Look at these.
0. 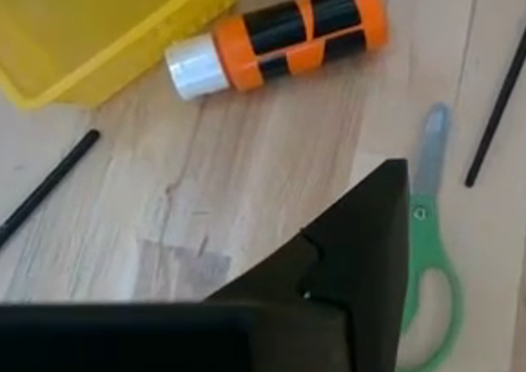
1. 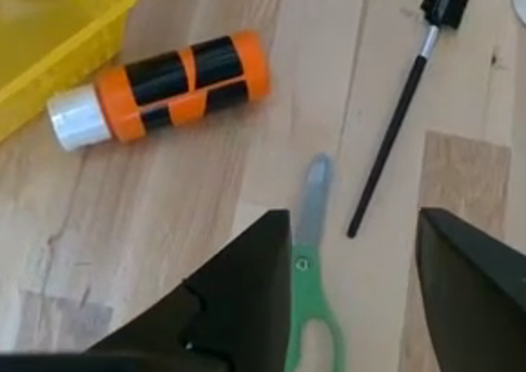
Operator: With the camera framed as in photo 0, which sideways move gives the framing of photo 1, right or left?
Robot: right
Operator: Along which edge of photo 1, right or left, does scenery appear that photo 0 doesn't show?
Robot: right
